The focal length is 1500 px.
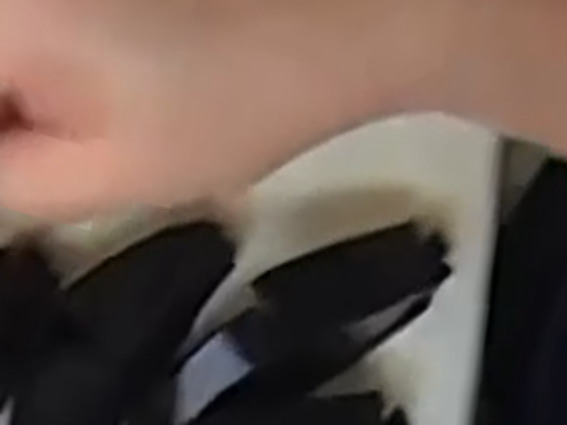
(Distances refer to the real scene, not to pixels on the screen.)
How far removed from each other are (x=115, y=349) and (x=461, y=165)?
0.298 feet

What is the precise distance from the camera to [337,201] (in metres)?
0.336

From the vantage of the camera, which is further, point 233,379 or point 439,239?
point 439,239

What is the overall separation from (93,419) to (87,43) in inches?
3.06

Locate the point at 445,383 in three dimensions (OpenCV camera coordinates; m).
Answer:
(0.034, 0.036, 0.316)

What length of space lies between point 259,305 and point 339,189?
4.6 cm

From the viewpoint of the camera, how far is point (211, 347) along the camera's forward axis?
29.9cm

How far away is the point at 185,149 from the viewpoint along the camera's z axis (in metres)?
0.290

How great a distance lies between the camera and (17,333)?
11.92 inches

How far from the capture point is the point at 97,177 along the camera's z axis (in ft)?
0.959

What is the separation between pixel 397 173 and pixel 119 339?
0.250ft

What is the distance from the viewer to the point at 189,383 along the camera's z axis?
0.980 feet

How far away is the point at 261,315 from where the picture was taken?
0.300 metres

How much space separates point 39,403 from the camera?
0.991ft

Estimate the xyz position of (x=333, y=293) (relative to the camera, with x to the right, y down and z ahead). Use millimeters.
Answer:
(10, 17, 307)

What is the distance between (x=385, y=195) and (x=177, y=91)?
0.072 meters

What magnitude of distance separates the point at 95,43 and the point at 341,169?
80 millimetres

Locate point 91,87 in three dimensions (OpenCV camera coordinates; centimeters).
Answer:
(-3.6, -2.3, 28.2)

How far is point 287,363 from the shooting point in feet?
0.978
